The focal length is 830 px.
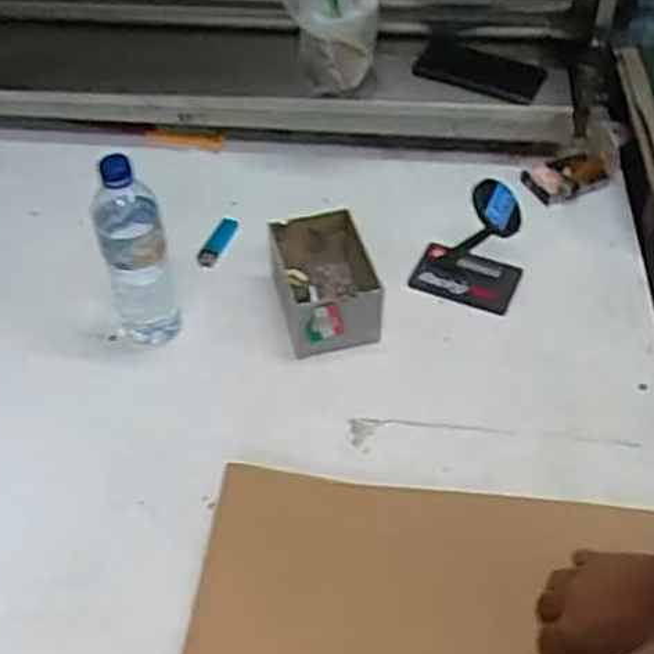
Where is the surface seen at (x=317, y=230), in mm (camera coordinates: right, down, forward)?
(-10, -109, 930)

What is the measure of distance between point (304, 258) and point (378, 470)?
0.276 meters

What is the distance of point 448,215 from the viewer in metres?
1.109

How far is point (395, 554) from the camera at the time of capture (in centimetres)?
70.2

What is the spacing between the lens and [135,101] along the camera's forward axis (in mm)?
1074

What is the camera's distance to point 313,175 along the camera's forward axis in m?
1.082

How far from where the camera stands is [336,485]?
2.390ft

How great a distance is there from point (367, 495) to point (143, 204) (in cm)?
35.5

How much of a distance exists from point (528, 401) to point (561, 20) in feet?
1.571

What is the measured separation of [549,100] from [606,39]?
3.70 inches

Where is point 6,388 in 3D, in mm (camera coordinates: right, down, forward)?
(-326, 63, 836)

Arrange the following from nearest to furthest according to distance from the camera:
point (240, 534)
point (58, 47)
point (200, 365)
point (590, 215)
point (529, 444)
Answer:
point (240, 534)
point (529, 444)
point (200, 365)
point (590, 215)
point (58, 47)

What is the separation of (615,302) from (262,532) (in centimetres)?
48.2

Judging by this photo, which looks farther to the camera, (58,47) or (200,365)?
(58,47)

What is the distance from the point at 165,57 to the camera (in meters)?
1.207

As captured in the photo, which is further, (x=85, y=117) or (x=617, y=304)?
(x=85, y=117)

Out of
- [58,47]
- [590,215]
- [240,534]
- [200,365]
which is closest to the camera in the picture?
[240,534]

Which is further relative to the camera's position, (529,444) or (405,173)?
(405,173)

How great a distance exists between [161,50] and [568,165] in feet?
1.962

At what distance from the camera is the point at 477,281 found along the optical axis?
944 mm

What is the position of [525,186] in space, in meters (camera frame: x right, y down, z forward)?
(0.245, -0.173, 1.018)

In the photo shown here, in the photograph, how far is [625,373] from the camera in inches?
33.92

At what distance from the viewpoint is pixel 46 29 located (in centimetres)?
114.9
